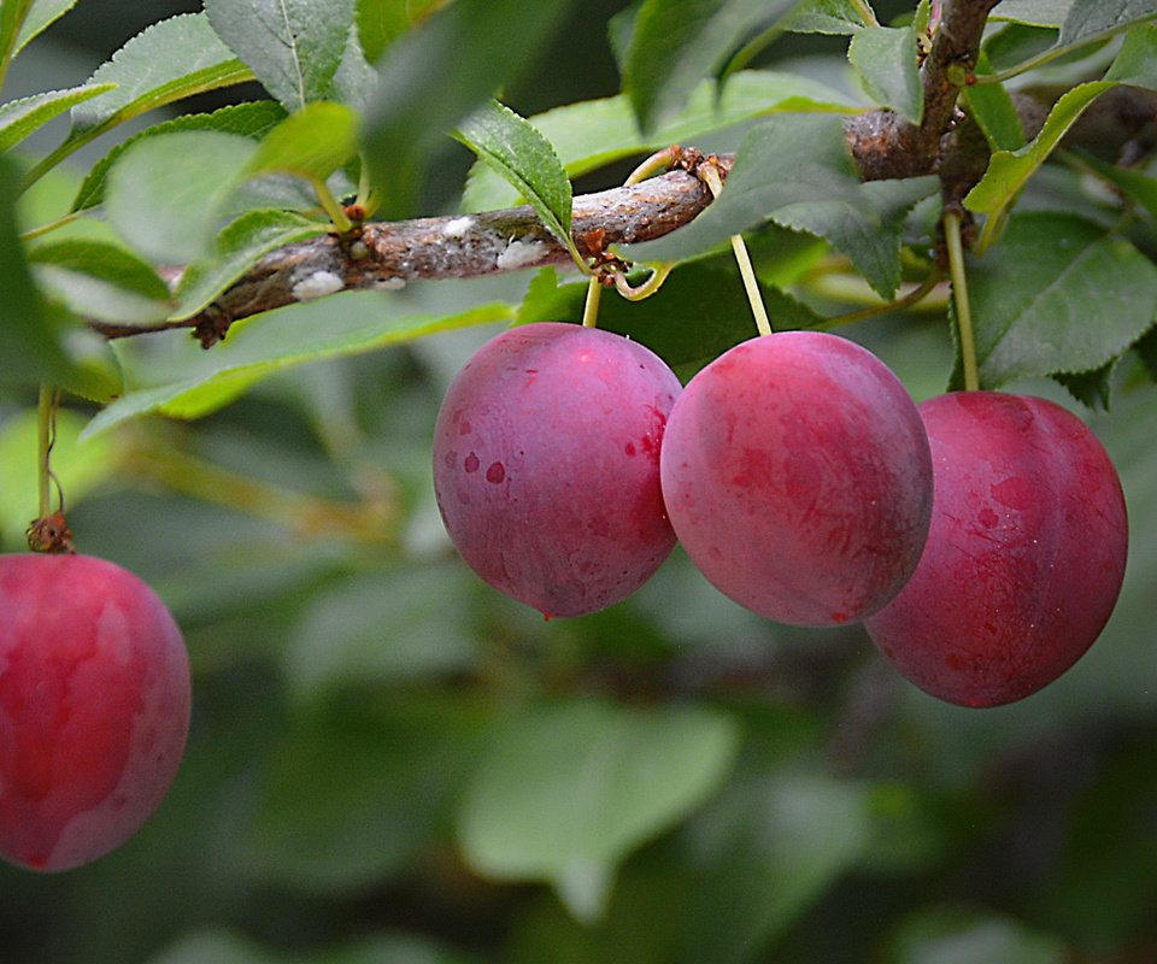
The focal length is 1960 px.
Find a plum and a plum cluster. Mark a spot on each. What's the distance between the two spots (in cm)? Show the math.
Plum: pixel (1009, 551), depth: about 23.9 cm
Plum cluster: pixel (790, 495), depth: about 22.3 cm
Offset in the image plane: about 2.9 cm
Depth offset = 23.9 - 22.3 = 1.6 cm
Straight-line distance = sqrt(offset in the image plane^2 + depth offset^2) = sqrt(2.9^2 + 1.6^2) = 3.3 cm
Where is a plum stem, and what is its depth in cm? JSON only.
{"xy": [961, 298], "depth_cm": 26.4}
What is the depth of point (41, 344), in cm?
18.2
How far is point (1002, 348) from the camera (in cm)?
26.7
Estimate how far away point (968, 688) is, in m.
0.246
